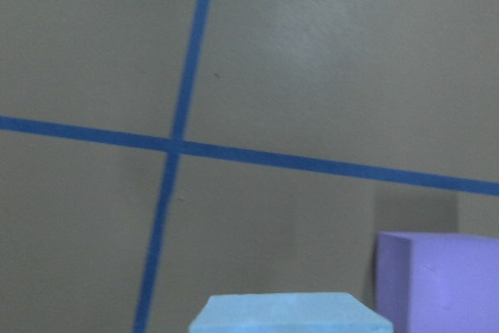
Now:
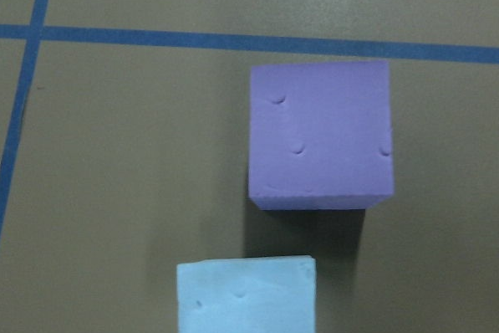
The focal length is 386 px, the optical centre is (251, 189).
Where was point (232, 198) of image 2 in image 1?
hidden
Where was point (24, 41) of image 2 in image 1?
[165, 153]
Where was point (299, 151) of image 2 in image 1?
[446, 307]
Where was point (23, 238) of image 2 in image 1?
out of view
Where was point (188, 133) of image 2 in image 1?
[317, 247]
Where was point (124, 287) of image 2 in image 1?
out of view
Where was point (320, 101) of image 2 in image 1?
[463, 270]
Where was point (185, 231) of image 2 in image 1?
hidden
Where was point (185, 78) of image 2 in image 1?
[314, 199]
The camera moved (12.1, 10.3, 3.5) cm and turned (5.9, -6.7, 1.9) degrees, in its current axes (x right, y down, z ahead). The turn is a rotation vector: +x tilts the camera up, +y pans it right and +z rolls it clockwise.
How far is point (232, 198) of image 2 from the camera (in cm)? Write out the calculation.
In image 1: hidden, so can't triangulate
Estimated depth ≈ 22.7 cm
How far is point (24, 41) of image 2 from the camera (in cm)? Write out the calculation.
In image 1: (165, 153)
Lens distortion: small
Corrected for the turn = (165, 153) rotated by (-5.9, 6.7, -1.9) degrees = (211, 195)
Parallax in x = 211 - 24 = 187 px
Pixels from centre = 211 - 251 = -40 px
Depth = (focal length · move right - pixels from centre · move ahead) / parallax = (386 · 12.1 - (-40) · 3.5) / 187 = (4670.6 - (-140)) / 187 = 4810.6 / 187 = 25.7 cm
